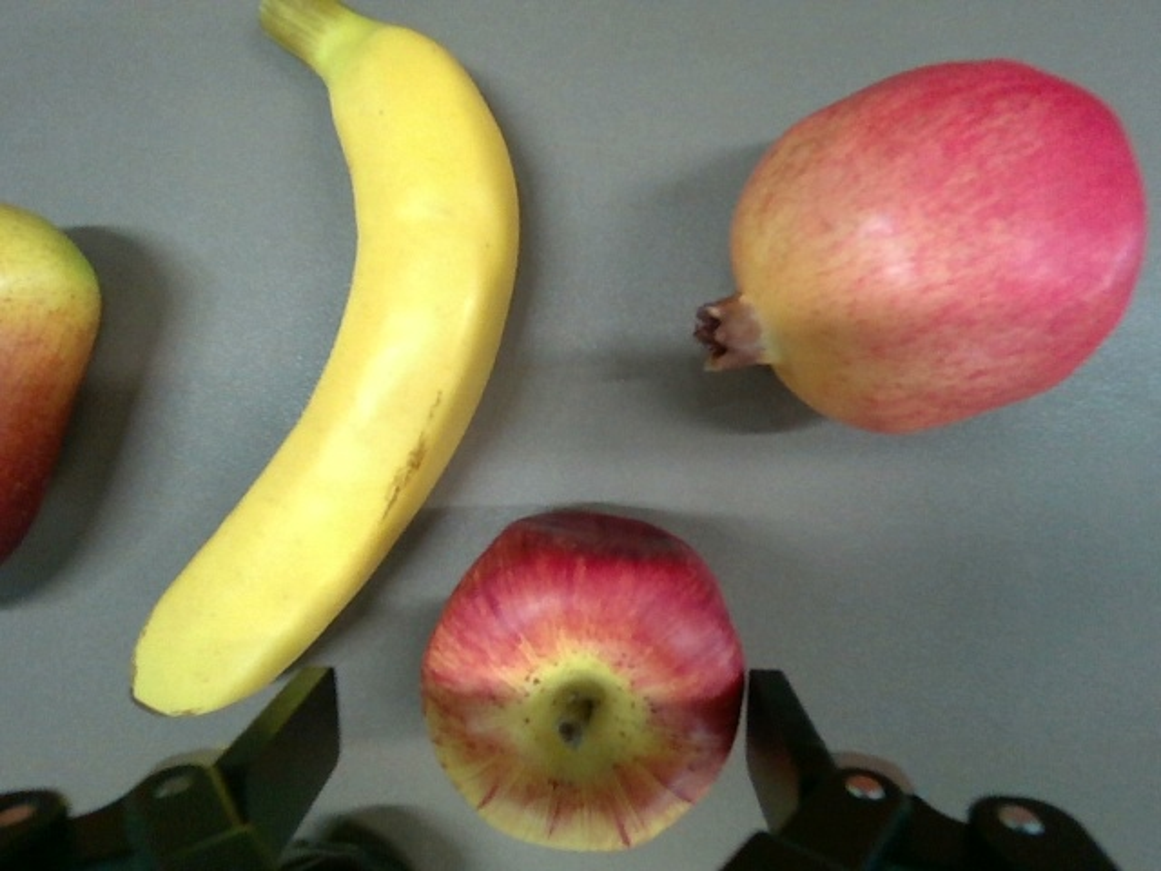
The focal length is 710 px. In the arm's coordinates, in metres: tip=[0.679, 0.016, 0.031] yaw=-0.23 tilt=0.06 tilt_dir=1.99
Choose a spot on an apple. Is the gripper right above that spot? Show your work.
Apple: at (583, 703)
Spot straight below the gripper: (542, 709)
Gap right in the image ≈ 0.012 m
Gap up in the image ≈ 0.012 m
Image right, in the arm's axes = (cos(yaw), sin(yaw)) = (cos(-0.23), sin(-0.23)) = (0.974, -0.228)
Image up, in the arm's axes = (-sin(yaw), cos(yaw)) = (0.228, 0.974)
Move = gap right × image right + gap up × image up = 0.012 × (0.974, -0.228) + 0.012 × (0.228, 0.974) = (0.014, 0.009) m
Goal = tip + move = (0.679, 0.016) + (0.014, 0.009) = (0.693, 0.025) m
Distance to move = √(0.014² + 0.009²) = 0.017 m
Lined up (within 0.02 m)? 0.017 < 0.02, so yes
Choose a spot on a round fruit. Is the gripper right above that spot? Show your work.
Round fruit: at (944, 247)
Spot straight below the gripper: (542, 709)
Gap right in the image ≈ 0.075 m
Gap up in the image ≈ 0.095 m
Image right, in the arm's axes = (cos(yaw), sin(yaw)) = (cos(-0.23), sin(-0.23)) = (0.974, -0.228)
Image up, in the arm's axes = (-sin(yaw), cos(yaw)) = (0.228, 0.974)
Move = gap right × image right + gap up × image up = 0.075 × (0.974, -0.228) + 0.095 × (0.228, 0.974) = (0.095, 0.075) m
Goal = tip + move = (0.679, 0.016) + (0.095, 0.075) = (0.774, 0.091) m
Distance to move = √(0.095² + 0.075²) = 0.121 m
Lined up (within 0.02 m)? 0.121 ≥ 0.02, so no
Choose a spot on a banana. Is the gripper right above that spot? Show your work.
Banana: at (370, 345)
Spot straight below the gripper: (542, 709)
Gap right in the image ≈ -0.036 m
Gap up in the image ≈ 0.085 m
Image right, in the arm's axes = (cos(yaw), sin(yaw)) = (cos(-0.23), sin(-0.23)) = (0.974, -0.228)
Image up, in the arm's axes = (-sin(yaw), cos(yaw)) = (0.228, 0.974)
Move = gap right × image right + gap up × image up = -0.036 × (0.974, -0.228) + 0.085 × (0.228, 0.974) = (-0.016, 0.091) m
Goal = tip + move = (0.679, 0.016) + (-0.016, 0.091) = (0.663, 0.107) m
Distance to move = √((-0.016)² + 0.091²) = 0.092 m
Lined up (within 0.02 m)? 0.092 ≥ 0.02, so no
